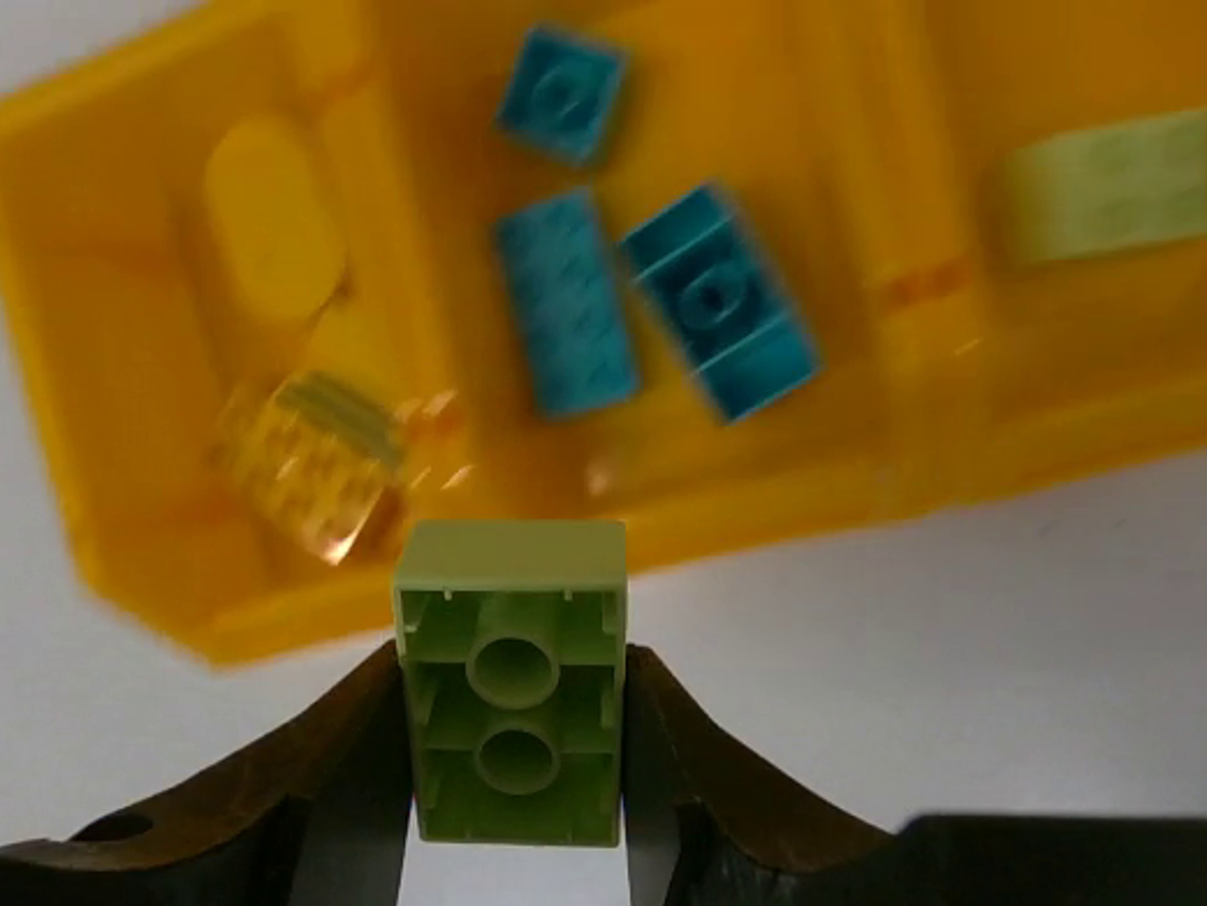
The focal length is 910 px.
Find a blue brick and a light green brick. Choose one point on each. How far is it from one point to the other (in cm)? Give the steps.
Blue brick: pixel (714, 290), depth: about 24.5 cm
Light green brick: pixel (510, 608), depth: about 12.9 cm
Offset across the image: about 9.3 cm
Depth offset = 24.5 - 12.9 = 11.6 cm
Distance = sqrt(offset across the image^2 + depth offset^2) = sqrt(9.3^2 + 11.6^2) = 14.9 cm
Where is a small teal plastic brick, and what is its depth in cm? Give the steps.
Location: (557, 256)
Edge pixels: (542, 204), (592, 408)
Size in pixels = sqrt((592 - 542)^2 + (408 - 204)^2) = 210 px
Physical size: about 6.3 cm
Distance = focal length * physical size / size in pixels = 910 * 6.3 / 210 = 27.3 cm
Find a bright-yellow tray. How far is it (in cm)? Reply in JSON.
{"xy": [860, 121], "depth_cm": 19.8}
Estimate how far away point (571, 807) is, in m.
0.14
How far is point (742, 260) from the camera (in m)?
0.24
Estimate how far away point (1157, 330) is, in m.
0.25
